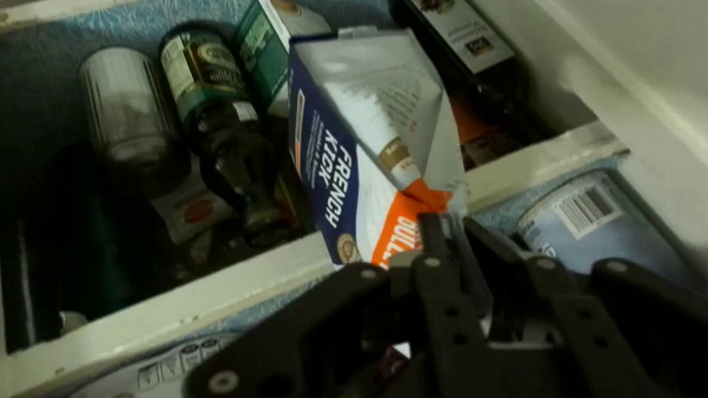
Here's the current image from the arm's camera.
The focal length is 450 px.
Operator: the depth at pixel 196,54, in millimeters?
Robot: It's about 426 mm away.
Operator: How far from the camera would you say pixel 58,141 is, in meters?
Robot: Depth: 0.486 m.
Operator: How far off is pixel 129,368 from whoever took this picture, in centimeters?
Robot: It's 25.5 cm away.
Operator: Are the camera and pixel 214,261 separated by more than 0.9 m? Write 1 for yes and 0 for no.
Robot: 0
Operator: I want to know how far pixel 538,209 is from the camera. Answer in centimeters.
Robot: Roughly 34.4 cm from the viewpoint.
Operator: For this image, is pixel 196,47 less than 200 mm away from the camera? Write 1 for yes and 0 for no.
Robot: 0
